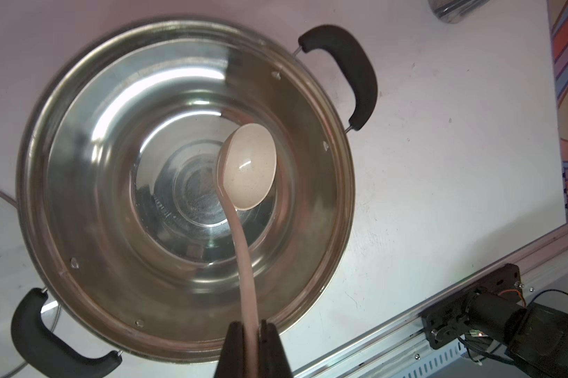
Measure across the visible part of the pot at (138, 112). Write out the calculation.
True span ≈ 27.0 cm
Opposite edges: (17, 196), (353, 208)
Apparent span = √((353 - 17)² + (208 - 196)²) = 336 px
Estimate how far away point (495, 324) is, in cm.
34.7
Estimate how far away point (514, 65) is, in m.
0.367
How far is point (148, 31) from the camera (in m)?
0.167
